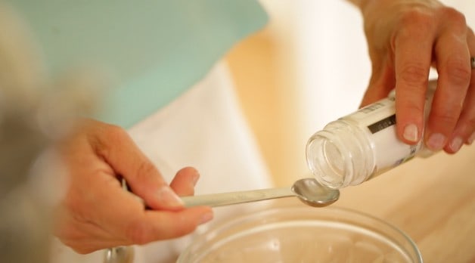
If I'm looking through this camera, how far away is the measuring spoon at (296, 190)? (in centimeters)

Somewhere near 58.3 cm.

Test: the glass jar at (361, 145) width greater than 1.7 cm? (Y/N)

Y

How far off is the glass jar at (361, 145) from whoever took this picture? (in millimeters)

It's about 512 mm away.

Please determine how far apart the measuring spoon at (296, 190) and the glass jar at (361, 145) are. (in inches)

Just about 3.4 in.

